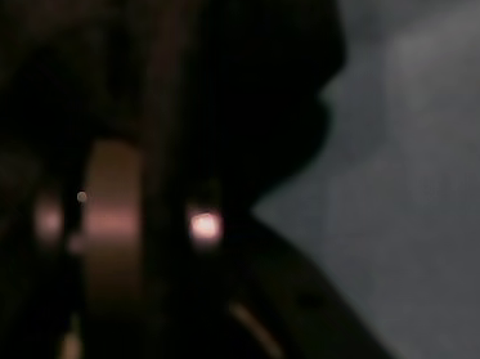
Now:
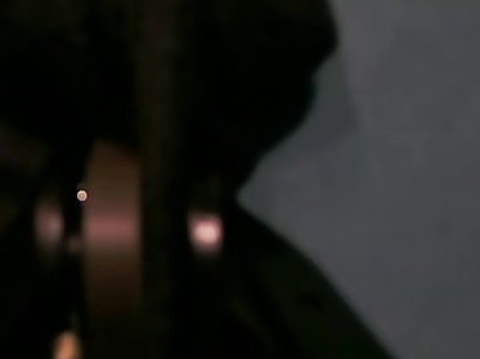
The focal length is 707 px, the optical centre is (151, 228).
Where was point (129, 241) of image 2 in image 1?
moved
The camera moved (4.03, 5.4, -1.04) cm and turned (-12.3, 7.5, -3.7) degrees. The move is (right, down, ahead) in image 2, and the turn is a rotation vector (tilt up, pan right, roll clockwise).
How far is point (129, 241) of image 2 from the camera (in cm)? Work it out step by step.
In image 1: it moved, so can't triangulate
Depth ≈ 9.4 cm
